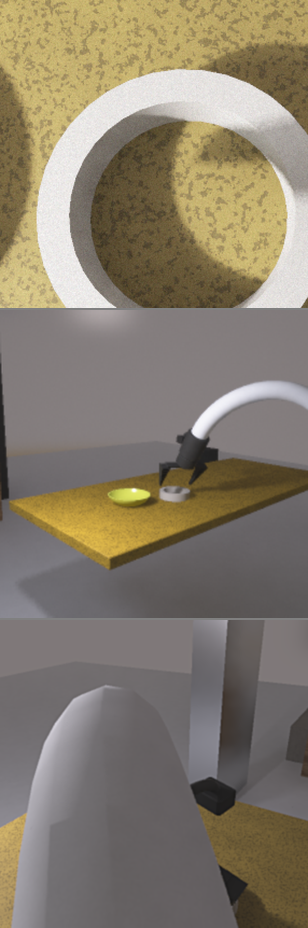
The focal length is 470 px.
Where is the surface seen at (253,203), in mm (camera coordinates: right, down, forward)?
(38, 19, 174)

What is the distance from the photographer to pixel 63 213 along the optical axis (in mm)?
161

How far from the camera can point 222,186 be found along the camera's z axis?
0.583 feet

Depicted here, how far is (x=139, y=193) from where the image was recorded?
0.183 meters

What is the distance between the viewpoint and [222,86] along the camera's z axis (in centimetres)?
16.1

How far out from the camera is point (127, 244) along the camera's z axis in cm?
17.9

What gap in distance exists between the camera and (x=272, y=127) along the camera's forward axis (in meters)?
0.155

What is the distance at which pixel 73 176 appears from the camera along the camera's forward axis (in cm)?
16.3

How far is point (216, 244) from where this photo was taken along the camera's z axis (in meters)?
0.173

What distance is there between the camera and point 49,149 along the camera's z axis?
0.632 ft

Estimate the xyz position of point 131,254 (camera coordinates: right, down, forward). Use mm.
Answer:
(-9, 39, 178)
